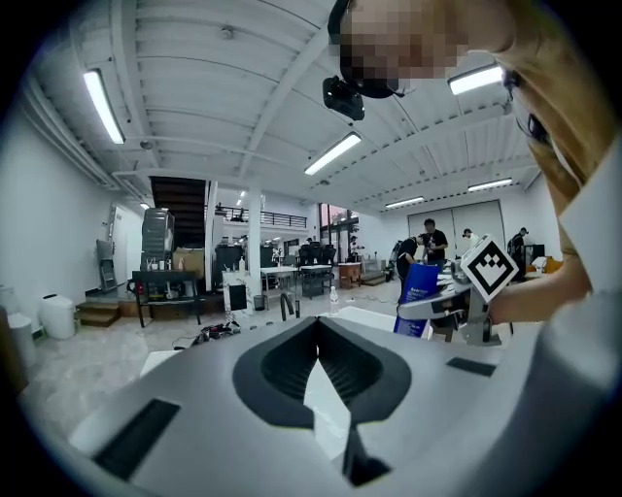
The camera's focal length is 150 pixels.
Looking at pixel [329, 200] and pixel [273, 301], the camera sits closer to pixel [273, 301].
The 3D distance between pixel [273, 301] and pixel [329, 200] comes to 3.12 meters.
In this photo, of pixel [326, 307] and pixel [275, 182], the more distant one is pixel [275, 182].
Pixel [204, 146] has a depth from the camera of 1.84 meters.
